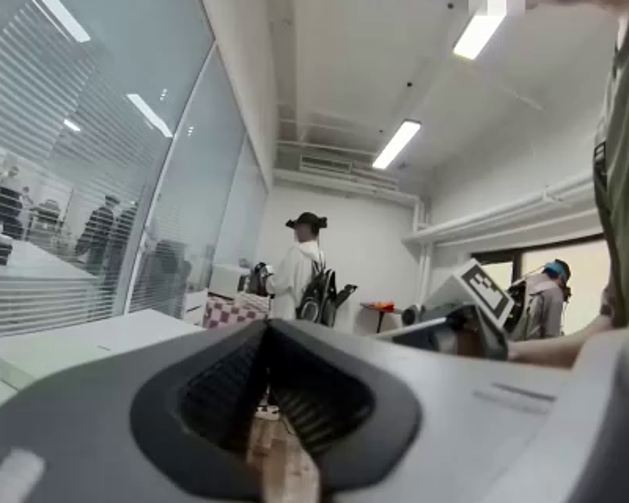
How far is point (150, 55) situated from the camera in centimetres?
56.8

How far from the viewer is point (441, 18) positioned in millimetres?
1326

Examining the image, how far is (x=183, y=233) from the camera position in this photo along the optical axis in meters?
1.254

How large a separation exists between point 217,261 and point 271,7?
245.7cm

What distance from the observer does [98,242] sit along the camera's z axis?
0.636 meters

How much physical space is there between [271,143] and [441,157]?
2.631 m

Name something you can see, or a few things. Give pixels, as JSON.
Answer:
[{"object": "binder", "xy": [44, 363]}, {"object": "backpack", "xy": [321, 293]}]

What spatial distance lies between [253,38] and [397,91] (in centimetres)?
171.9

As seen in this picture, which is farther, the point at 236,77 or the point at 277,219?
the point at 277,219

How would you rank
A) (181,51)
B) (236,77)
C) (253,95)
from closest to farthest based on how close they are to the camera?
(181,51)
(236,77)
(253,95)

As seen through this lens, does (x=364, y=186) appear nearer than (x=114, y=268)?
No

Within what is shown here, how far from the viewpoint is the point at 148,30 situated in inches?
19.60

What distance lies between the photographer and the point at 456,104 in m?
2.297

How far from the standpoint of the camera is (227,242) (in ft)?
6.978

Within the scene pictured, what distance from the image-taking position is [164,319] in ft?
3.292

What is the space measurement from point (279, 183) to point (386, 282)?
2.391 m

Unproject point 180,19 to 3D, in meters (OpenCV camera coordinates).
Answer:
(-0.555, -1.026, 0.624)

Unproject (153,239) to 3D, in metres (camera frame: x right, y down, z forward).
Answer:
(-0.755, -0.031, 0.961)
